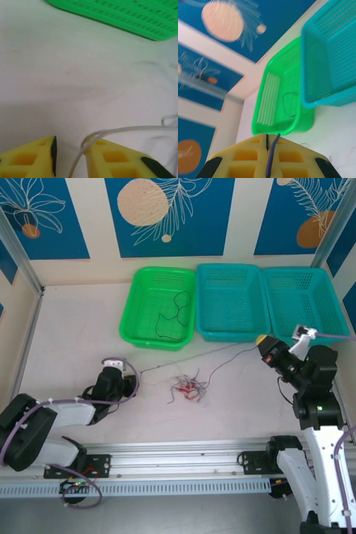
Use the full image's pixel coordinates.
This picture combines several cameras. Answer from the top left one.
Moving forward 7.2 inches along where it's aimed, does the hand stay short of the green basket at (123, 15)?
No.
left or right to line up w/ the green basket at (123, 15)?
Right.
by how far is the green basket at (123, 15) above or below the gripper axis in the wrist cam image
3.0 inches up.
